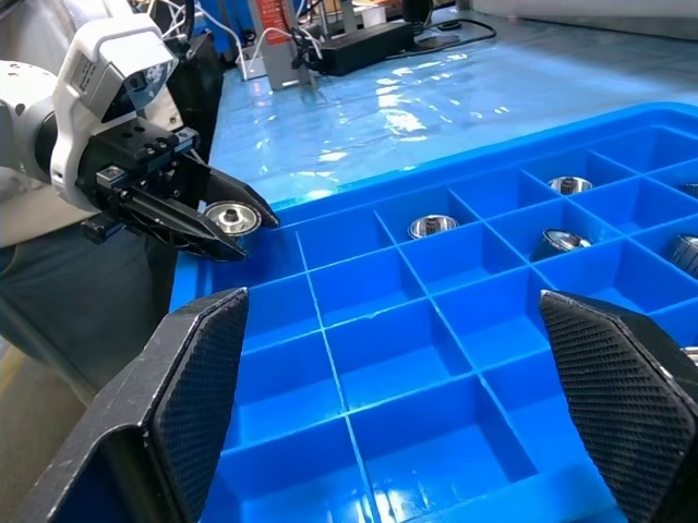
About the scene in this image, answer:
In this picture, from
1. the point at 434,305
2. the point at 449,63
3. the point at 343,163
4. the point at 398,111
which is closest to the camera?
the point at 434,305

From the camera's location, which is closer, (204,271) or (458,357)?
(458,357)

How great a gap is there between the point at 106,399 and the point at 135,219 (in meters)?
0.198

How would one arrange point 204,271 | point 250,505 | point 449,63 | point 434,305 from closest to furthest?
point 250,505 < point 434,305 < point 204,271 < point 449,63

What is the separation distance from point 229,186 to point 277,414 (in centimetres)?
14.0

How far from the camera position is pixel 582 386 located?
0.085 m

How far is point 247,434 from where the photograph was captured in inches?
8.13

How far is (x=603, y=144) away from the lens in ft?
1.003

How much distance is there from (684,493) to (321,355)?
16.5 cm

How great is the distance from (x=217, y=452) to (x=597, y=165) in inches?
12.63

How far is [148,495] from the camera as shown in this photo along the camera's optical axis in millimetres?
60

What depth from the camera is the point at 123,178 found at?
9.08 inches

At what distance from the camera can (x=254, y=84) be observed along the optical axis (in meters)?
0.903

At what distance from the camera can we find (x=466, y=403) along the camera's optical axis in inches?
7.05

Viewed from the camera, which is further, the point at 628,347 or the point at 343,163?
the point at 343,163

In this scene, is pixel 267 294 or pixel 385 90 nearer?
pixel 267 294

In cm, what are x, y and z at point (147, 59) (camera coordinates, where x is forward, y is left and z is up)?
(21.2, 9.6, 10.2)

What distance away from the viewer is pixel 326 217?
0.288 m

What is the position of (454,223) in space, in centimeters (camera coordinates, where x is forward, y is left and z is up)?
(28.1, -7.4, 2.6)

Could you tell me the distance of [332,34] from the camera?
1000 millimetres

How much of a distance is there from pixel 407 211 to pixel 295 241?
0.262ft

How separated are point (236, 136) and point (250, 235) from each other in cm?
44.5

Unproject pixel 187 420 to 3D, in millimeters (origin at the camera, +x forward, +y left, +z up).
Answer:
(66, 24, -24)
